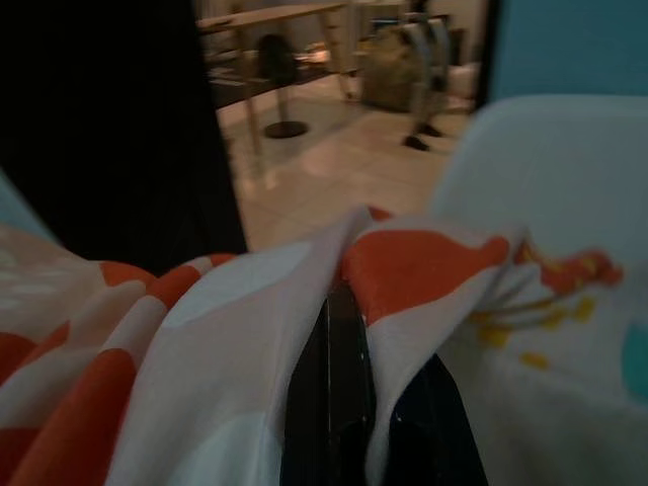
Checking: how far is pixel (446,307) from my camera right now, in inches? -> approximately 3.1 inches
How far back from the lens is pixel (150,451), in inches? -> approximately 3.0 inches
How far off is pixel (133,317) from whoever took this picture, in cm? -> approximately 11.5 centimetres
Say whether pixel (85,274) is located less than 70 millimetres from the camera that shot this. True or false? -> false
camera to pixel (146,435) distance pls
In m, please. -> approximately 0.077 metres
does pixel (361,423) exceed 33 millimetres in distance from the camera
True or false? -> true
